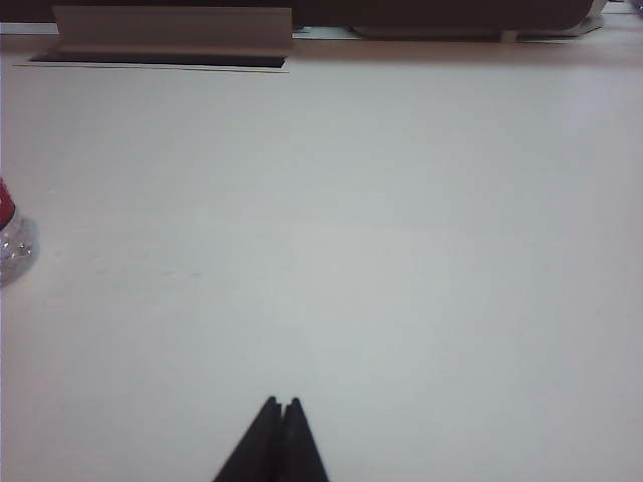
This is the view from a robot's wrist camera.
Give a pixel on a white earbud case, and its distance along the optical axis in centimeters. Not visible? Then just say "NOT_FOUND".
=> NOT_FOUND
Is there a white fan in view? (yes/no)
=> No.
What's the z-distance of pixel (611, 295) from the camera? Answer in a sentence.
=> It's 27.6 centimetres away.
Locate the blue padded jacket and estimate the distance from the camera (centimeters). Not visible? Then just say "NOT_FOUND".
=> NOT_FOUND
